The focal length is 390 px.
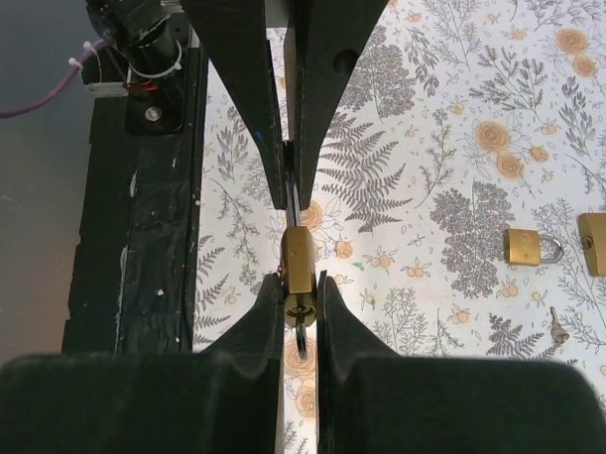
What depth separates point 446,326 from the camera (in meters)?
0.38

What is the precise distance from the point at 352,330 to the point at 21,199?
1.596 ft

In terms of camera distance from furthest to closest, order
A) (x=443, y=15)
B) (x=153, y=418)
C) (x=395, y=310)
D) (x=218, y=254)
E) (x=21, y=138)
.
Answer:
(x=443, y=15) > (x=21, y=138) > (x=218, y=254) > (x=395, y=310) > (x=153, y=418)

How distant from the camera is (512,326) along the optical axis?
37.8cm

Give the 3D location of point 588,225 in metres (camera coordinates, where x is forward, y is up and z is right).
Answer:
(0.394, 0.002, 0.295)

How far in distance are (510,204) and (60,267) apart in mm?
489

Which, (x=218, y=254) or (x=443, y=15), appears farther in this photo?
(x=443, y=15)

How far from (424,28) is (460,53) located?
0.06 m

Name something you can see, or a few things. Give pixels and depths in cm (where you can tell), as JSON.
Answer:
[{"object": "spare key", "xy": [557, 329], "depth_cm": 37.6}, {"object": "dark steel shackle", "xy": [301, 341]}]

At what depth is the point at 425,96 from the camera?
467mm

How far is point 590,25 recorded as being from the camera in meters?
0.49

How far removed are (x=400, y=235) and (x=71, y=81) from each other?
0.45 m

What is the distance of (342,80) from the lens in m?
0.13

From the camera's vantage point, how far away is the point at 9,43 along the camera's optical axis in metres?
0.52

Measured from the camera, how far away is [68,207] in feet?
1.43

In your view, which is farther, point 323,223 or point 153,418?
point 323,223

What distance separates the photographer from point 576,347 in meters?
0.37

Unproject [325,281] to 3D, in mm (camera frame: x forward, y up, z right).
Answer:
(137, -19, 8)
